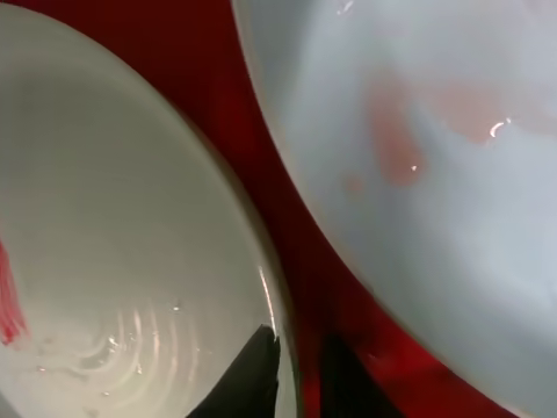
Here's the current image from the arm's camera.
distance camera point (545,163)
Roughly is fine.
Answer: Estimated at 7 cm.
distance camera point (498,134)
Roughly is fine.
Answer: Estimated at 8 cm.
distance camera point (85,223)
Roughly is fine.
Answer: Estimated at 14 cm.
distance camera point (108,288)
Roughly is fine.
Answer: Estimated at 14 cm.
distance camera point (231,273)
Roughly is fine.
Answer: Estimated at 12 cm.
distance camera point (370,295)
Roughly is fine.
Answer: Estimated at 9 cm.
